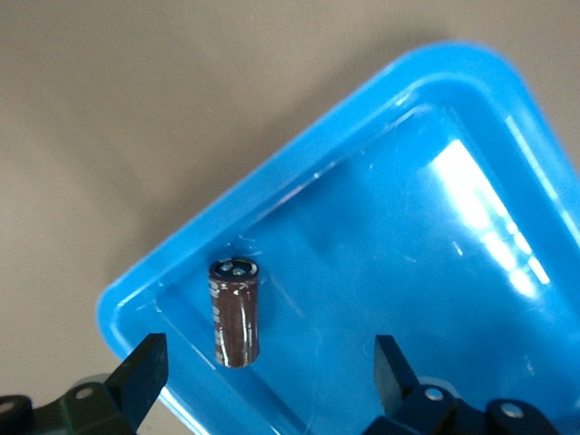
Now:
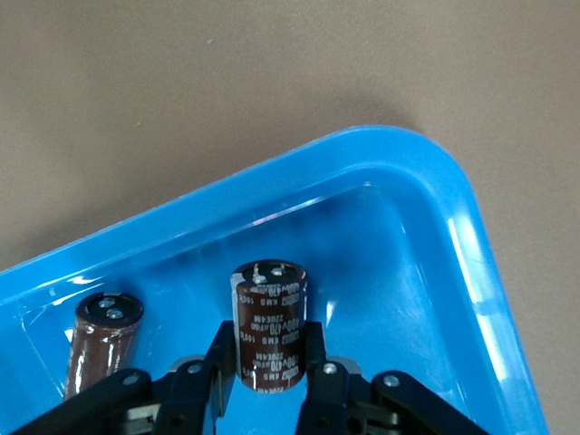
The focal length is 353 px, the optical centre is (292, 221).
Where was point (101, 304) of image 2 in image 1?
[223, 268]
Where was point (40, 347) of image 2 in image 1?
[175, 321]
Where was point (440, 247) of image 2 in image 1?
[502, 136]
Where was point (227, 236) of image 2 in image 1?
[311, 183]
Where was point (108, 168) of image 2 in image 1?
[196, 155]
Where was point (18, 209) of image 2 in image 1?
[129, 212]
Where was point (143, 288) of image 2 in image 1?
[250, 248]
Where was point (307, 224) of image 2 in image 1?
[378, 153]
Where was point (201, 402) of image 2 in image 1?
on the gripper
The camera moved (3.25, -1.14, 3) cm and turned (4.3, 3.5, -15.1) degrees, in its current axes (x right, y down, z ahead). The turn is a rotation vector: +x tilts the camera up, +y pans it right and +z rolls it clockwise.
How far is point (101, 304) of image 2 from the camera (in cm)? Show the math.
Same point in image 1: (223, 268)
Lens distortion: small
With the camera's turn undone = (223, 268) rotated by (-4.3, -3.5, 15.1) degrees = (186, 273)
Disparity in x = 186 − 101 = 85 px
Pixels from centre = 186 − 292 = -106 px
Depth = (focal length × move right − pixels from centre × move ahead) ÷ disparity = (353 × 3.25 − (-106) × 3) ÷ 85 = (1147.25 − (-318)) ÷ 85 = 1465.25 ÷ 85 = 17.2 cm
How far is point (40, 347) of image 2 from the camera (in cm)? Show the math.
Same point in image 1: (175, 321)
Lens distortion: small
With the camera's turn undone = (175, 321) rotated by (-4.3, -3.5, 15.1) degrees = (121, 314)
Disparity in x = 121 − 40 = 81 px
Pixels from centre = 121 − 292 = -171 px
Depth = (focal length × move right − pixels from centre × move ahead) ÷ disparity = (353 × 3.25 − (-171) × 3) ÷ 81 = (1147.25 − (-513)) ÷ 81 = 1660.25 ÷ 81 = 20.5 cm
